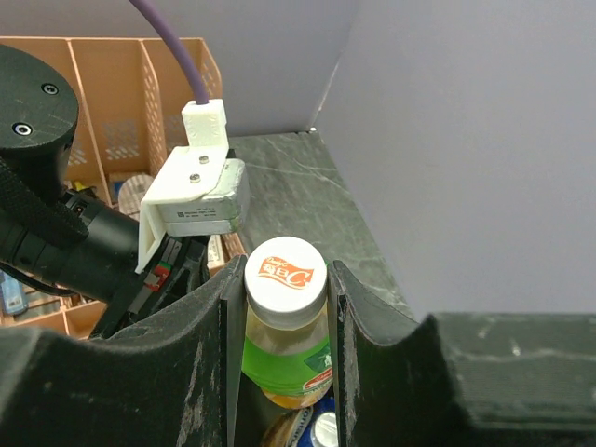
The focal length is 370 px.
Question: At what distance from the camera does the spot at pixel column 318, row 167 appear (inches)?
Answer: about 32.4 in

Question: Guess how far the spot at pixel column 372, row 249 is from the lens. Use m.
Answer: about 0.744 m

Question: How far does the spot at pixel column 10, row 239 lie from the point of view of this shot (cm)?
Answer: about 20.2 cm

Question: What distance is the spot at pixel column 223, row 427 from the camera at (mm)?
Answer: about 95 mm

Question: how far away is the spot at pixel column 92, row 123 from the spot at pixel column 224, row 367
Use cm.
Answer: about 55.8 cm

